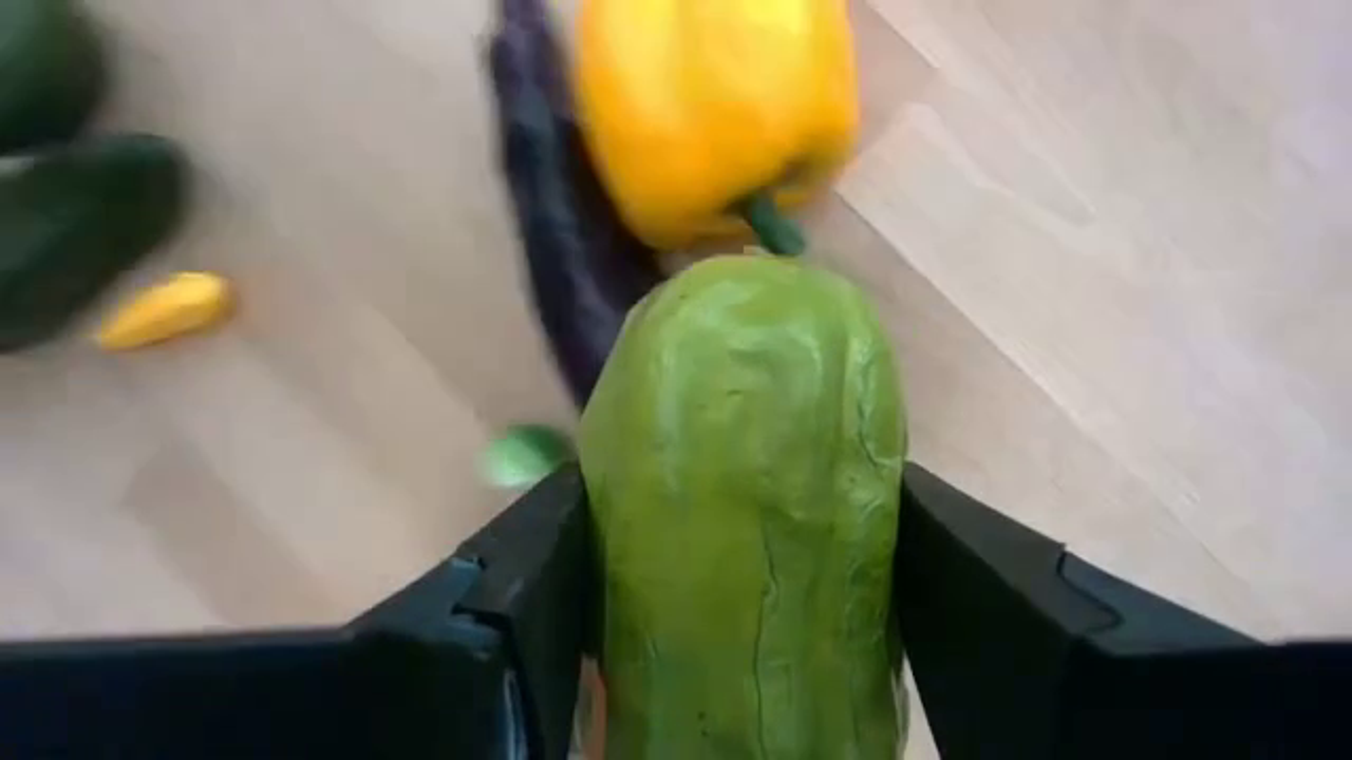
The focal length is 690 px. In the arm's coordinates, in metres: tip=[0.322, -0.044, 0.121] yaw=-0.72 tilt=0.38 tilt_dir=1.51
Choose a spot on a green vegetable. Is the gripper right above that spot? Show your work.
Green vegetable: at (744, 507)
Spot straight below the gripper: (742, 498)
Error right in the image ~ 0.004 m
Error up in the image ~ 0.006 m
Image right, in the arm's axes = (cos(yaw), sin(yaw)) = (cos(-0.72), sin(-0.72)) = (0.752, -0.659)
Image up, in the arm's axes = (-sin(yaw), cos(yaw)) = (0.659, 0.752)
Move = error right * image right + error up * image up = 0.004 * (0.752, -0.659) + 0.006 * (0.659, 0.752) = (0.007, 0.002) m
New position = tip + move = (0.322, -0.044) + (0.007, 0.002) = (0.329, -0.042) m
Length of the move = sqrt(0.007**2 + 0.002**2) = 0.007 m
Lined up (within 0.02 m)? 0.007 < 0.02, so yes
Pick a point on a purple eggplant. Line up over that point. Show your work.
Purple eggplant: at (554, 222)
Spot straight below the gripper: (742, 498)
Error right in the image ~ -0.065 m
Error up in the image ~ 0.059 m
Image right, in the arm's axes = (cos(yaw), sin(yaw)) = (cos(-0.72), sin(-0.72)) = (0.752, -0.659)
Image up, in the arm's axes = (-sin(yaw), cos(yaw)) = (0.659, 0.752)
Move = error right * image right + error up * image up = -0.065 * (0.752, -0.659) + 0.059 * (0.659, 0.752) = (-0.010, 0.087) m
New position = tip + move = (0.322, -0.044) + (-0.010, 0.087) = (0.312, 0.043) m
Length of the move = sqrt((-0.010)**2 + 0.087**2) = 0.088 m
Lined up before moving (within 0.02 m)? 0.088 >= 0.02, so no
